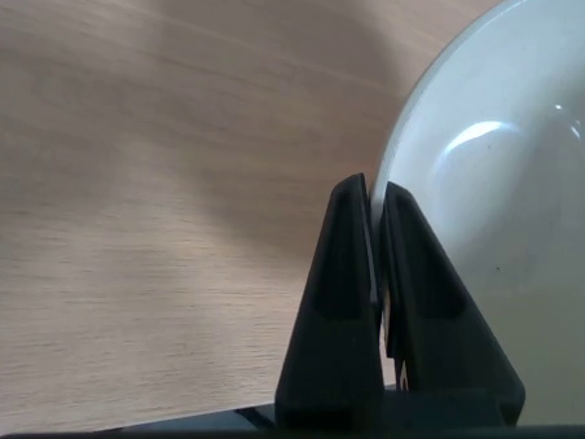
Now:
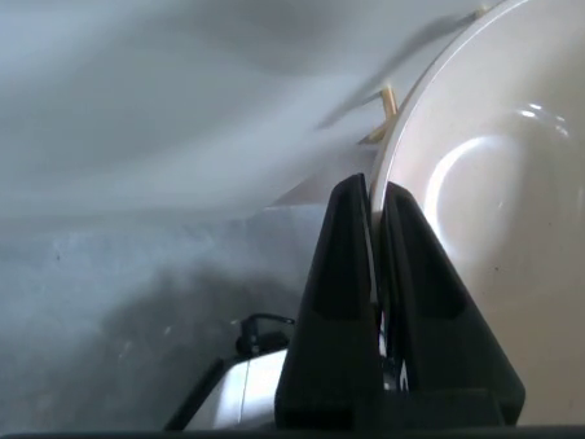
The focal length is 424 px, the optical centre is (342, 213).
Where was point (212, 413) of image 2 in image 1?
out of view
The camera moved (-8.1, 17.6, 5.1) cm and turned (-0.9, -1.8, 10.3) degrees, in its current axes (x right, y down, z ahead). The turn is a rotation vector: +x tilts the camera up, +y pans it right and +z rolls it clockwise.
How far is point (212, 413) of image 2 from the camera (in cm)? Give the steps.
Same point in image 1: out of view, so can't triangulate
Depth by eye ≈ 53.3 cm
